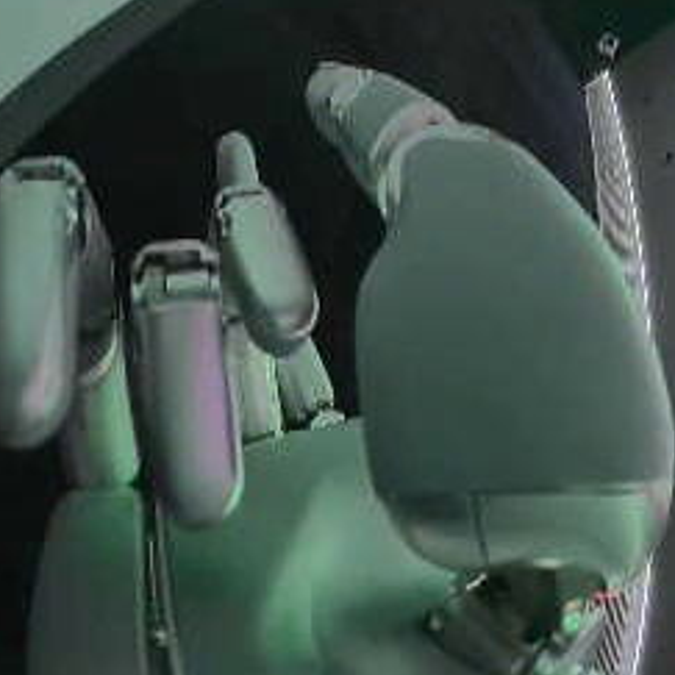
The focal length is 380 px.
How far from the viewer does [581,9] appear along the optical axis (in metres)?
1.966

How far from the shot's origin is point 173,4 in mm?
235

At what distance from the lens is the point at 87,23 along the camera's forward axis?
0.152 m

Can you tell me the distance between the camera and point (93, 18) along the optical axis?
153mm

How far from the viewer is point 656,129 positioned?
171.6 cm

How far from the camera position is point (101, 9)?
154 mm

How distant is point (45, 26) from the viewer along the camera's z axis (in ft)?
0.407

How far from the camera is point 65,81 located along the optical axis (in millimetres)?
183

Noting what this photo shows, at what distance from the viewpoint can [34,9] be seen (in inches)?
4.31
